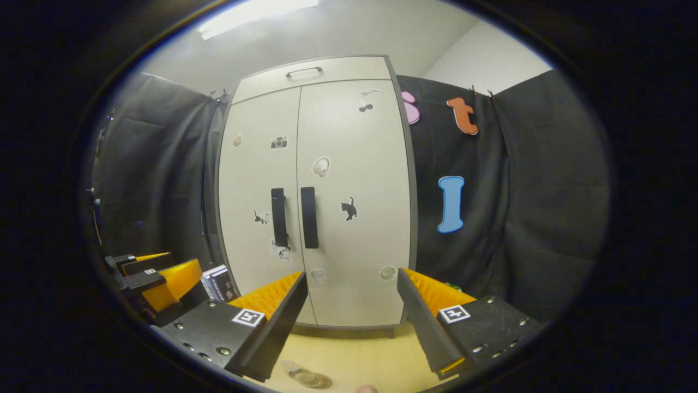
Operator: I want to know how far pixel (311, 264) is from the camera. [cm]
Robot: It's 38.8 cm away.
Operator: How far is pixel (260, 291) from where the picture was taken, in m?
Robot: Depth: 0.100 m.
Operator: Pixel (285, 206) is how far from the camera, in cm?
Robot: Roughly 38.2 cm.
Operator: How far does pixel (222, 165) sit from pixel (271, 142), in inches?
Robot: My estimate is 6.6 in.
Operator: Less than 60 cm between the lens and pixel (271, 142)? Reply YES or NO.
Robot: YES.
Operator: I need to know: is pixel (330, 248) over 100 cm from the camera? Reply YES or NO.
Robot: NO.
